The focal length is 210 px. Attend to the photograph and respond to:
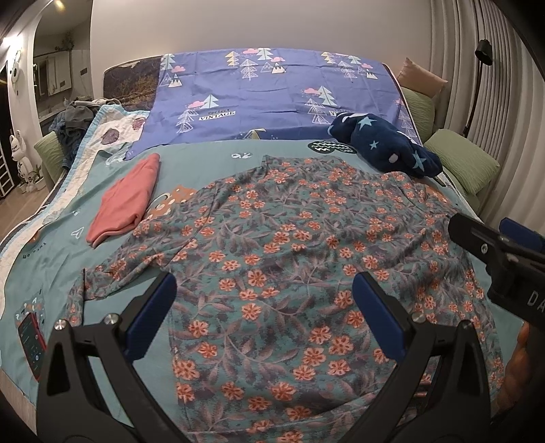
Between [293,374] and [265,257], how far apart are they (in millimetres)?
131

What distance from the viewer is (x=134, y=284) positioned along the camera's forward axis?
0.753ft

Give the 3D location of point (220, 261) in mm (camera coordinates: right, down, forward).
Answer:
(-48, 54, 231)

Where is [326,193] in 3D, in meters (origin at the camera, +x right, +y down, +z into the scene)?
(0.109, -0.037, 0.345)

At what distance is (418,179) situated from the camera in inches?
16.94

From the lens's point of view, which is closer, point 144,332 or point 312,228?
point 144,332

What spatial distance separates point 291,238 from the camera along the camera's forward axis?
0.257 meters

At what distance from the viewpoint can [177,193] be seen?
39.4cm

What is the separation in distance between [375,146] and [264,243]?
0.373 meters

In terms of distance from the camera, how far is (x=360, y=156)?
19.52 inches

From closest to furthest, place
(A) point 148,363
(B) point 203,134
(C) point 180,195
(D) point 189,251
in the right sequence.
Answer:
(A) point 148,363, (D) point 189,251, (C) point 180,195, (B) point 203,134

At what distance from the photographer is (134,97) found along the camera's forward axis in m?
0.927

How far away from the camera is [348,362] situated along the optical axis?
0.137 m

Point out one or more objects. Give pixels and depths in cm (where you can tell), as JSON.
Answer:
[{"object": "bed", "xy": [51, 272]}, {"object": "folded pink cloth", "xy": [124, 201], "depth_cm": 42.4}]

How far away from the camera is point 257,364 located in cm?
13.9

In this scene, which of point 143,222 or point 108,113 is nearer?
point 143,222

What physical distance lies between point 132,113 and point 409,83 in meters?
1.760

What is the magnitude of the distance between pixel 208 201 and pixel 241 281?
0.149 m
